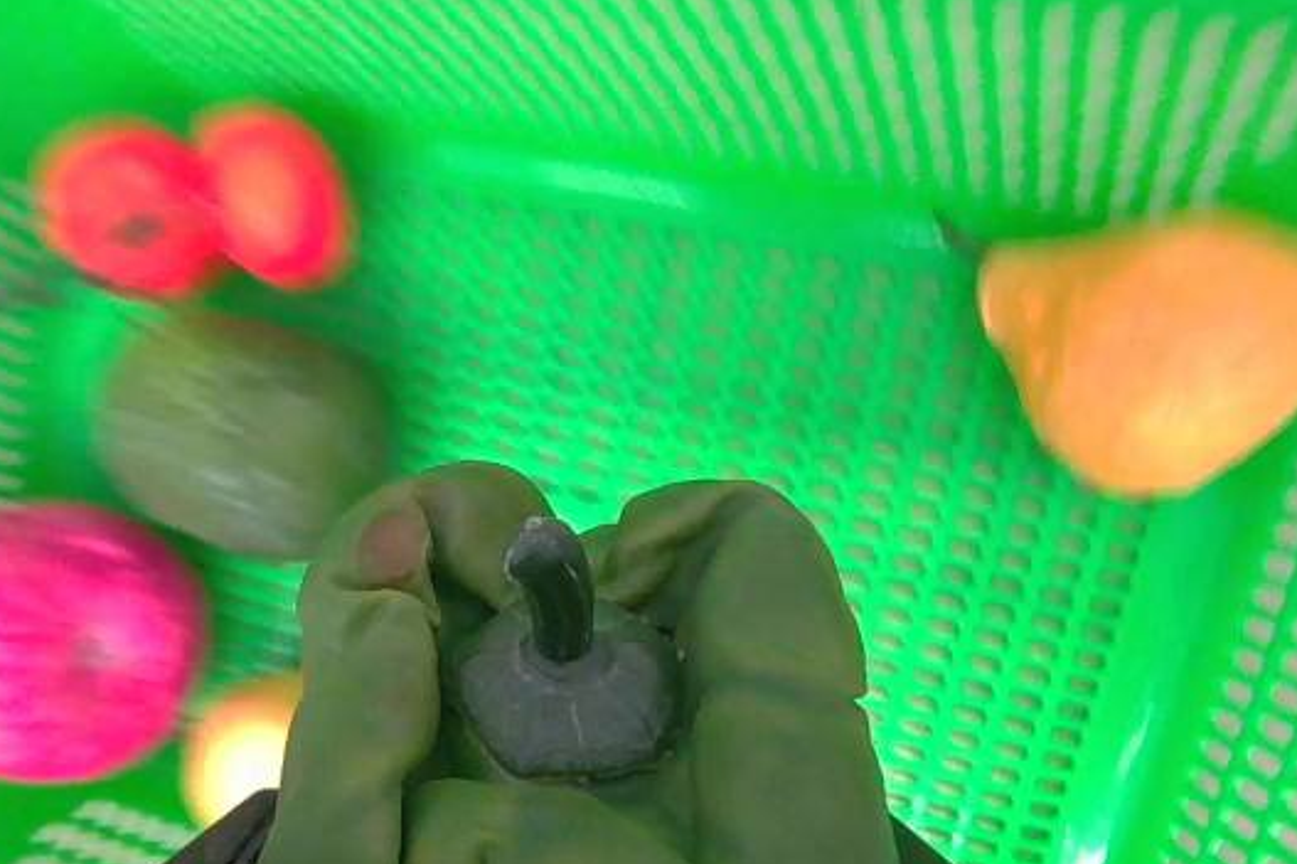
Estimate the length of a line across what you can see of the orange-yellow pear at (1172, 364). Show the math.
True size ≈ 5.1 cm
Endpoints: (1148, 222), (1193, 486)
Size in pixels = √((1193 - 1148)² + (486 - 222)²) = 268 px
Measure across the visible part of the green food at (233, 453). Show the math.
True size ≈ 5.3 cm
Endpoints: (198, 538), (286, 330)
Size in pixels = √((286 - 198)² + (538 - 330)²) = 226 px
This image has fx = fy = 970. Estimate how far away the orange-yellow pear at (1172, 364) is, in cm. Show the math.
Depth = focal length · true size / size in pixels = 970 · 5.1 / 268 = 18.5 cm
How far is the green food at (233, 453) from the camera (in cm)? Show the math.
Depth = focal length · true size / size in pixels = 970 · 5.3 / 226 = 22.7 cm
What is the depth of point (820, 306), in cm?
23.5
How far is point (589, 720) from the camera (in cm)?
9.7
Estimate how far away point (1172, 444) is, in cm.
18.0
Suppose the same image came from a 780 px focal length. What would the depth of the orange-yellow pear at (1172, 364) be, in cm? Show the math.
Depth = focal length · true size / size in pixels = 780 · 5.1 / 268 = 14.8 cm
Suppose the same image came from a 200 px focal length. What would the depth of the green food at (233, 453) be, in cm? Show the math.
Depth = focal length · true size / size in pixels = 200 · 5.3 / 226 = 4.7 cm
